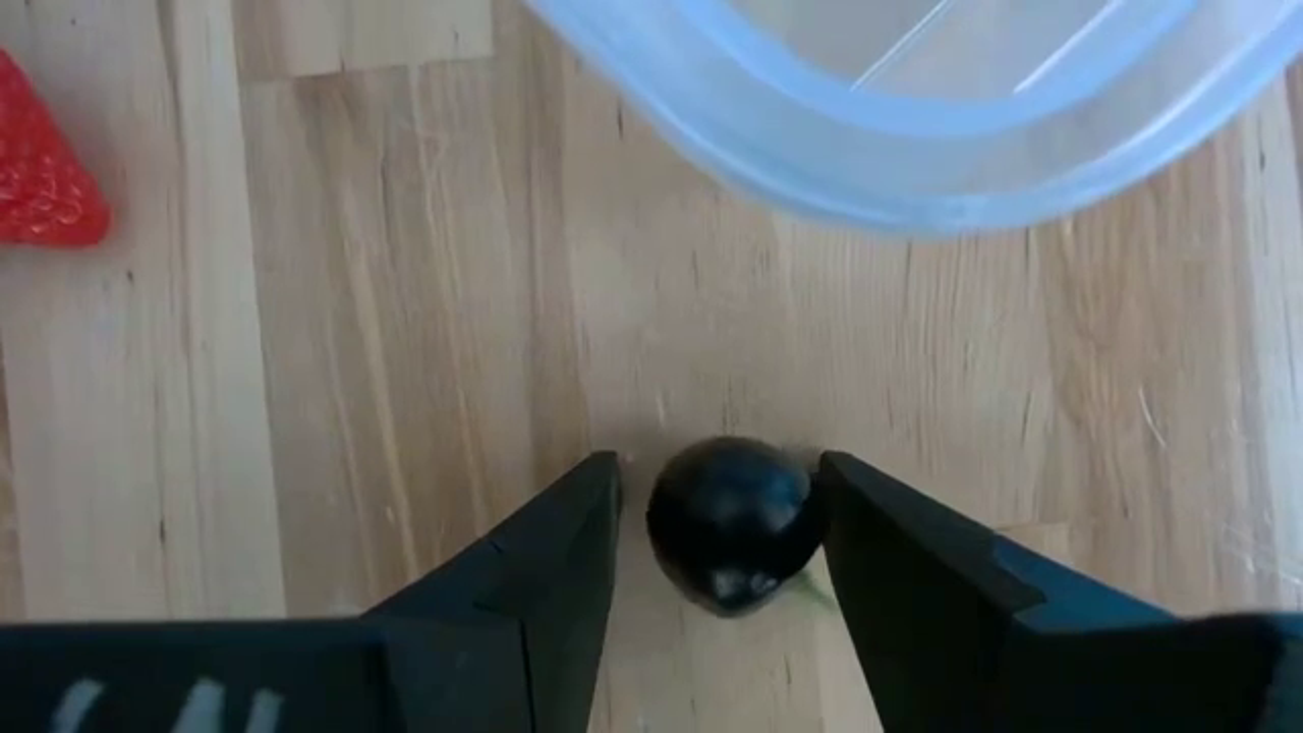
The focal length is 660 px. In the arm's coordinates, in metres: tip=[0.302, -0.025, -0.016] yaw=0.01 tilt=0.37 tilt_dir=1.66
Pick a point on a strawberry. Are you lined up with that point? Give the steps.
Strawberry: pixel (51, 202)
Spot straight below the gripper: (721, 480)
Error right in the picture ≈ -0.102 m
Error up in the picture ≈ 0.043 m
Picture right, in the arm's axes = (cos(yaw), sin(yaw)) = (cos(0.01), sin(0.01)) = (1.000, 0.010)
Picture up, in the arm's axes = (-sin(yaw), cos(yaw)) = (-0.010, 1.000)
Move = error right * picture right + error up * picture up = -0.102 * (1.000, 0.010) + 0.043 * (-0.010, 1.000) = (-0.102, 0.042) m
Goal = tip + move = (0.302, -0.025) + (-0.102, 0.042) = (0.200, 0.017) m
Distance to move = sqrt((-0.102)^2 + 0.042^2) = 0.110 m
Lined up (within 0.02 m)? 0.110 >= 0.02, so no
